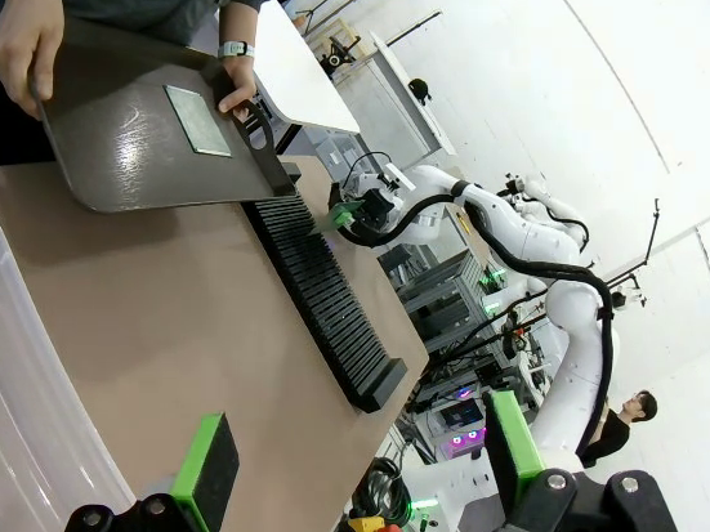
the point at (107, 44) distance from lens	51 cm
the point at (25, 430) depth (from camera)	32 cm
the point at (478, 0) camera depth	368 cm
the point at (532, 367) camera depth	265 cm
